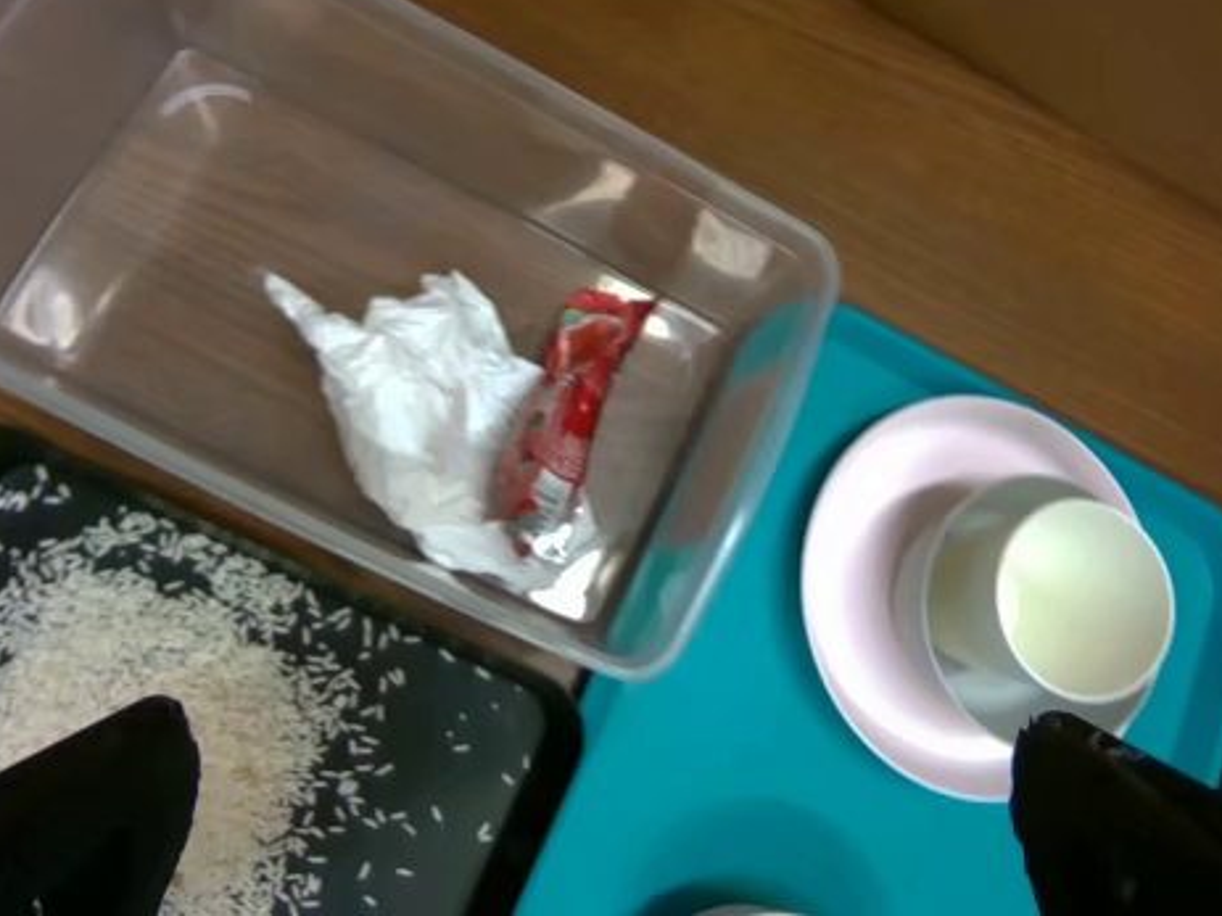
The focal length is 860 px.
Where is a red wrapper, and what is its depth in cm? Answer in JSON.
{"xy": [545, 455], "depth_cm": 35.4}
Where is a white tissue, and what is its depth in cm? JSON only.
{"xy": [428, 384], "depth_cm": 34.7}
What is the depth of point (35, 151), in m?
0.34
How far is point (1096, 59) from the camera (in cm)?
44.1
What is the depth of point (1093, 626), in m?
0.33
